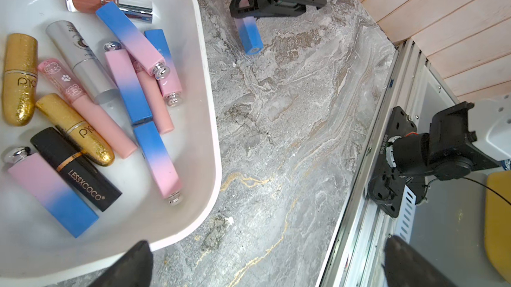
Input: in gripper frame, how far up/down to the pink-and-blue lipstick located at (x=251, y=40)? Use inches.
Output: up: 1.1 in
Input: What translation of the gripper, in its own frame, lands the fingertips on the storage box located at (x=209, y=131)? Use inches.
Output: left: 2.2 in, down: 1.0 in, forward: 5.0 in
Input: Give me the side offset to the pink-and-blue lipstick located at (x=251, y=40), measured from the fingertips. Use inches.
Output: left: 0.9 in
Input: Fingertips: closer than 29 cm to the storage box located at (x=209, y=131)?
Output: yes
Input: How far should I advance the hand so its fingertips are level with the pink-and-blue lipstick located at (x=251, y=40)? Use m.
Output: 0.258 m
